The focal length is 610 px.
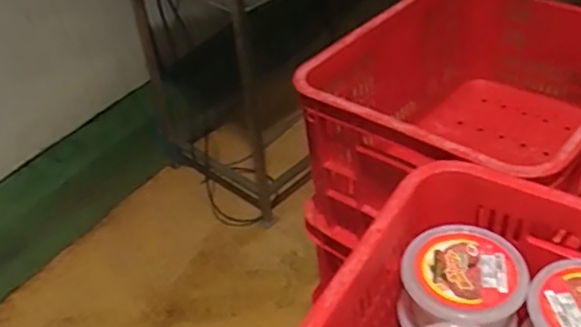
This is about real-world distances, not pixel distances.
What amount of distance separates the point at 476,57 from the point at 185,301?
1.089 m

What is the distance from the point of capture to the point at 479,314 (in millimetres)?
557

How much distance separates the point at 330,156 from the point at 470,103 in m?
0.437

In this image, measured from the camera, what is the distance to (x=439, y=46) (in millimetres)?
1040

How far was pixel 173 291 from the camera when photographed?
179.4 cm

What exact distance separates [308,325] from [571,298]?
0.253 meters

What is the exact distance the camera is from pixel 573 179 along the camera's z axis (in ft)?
2.259

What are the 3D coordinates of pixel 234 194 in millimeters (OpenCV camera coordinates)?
(-197, 110, 2171)

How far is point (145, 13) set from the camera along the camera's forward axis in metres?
1.917

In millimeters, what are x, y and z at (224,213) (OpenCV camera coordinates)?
(-221, 166, 2056)

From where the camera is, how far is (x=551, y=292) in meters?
0.556

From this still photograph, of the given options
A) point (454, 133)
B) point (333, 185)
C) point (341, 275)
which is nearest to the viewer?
point (341, 275)

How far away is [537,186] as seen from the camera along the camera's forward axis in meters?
0.581

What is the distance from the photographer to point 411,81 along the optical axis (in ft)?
3.464

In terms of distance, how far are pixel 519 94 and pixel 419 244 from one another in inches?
24.89

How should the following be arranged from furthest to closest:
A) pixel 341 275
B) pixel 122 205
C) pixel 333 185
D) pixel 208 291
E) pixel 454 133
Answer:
1. pixel 122 205
2. pixel 208 291
3. pixel 454 133
4. pixel 333 185
5. pixel 341 275

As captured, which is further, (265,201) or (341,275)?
(265,201)

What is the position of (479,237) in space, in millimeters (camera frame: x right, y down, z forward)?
(194, 76, 615)

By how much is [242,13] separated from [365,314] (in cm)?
119.5

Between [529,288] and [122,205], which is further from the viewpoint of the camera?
[122,205]

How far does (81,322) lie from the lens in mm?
1774

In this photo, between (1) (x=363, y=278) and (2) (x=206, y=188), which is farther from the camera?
(2) (x=206, y=188)

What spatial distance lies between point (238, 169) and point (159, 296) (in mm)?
579
